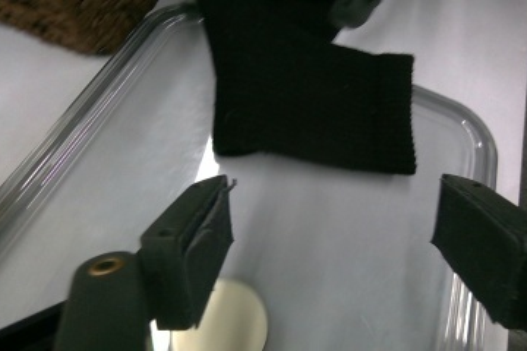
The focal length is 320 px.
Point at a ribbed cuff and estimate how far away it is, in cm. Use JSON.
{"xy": [372, 110], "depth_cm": 15.7}
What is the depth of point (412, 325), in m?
0.135
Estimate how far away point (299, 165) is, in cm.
15.5
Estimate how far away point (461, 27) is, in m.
0.211
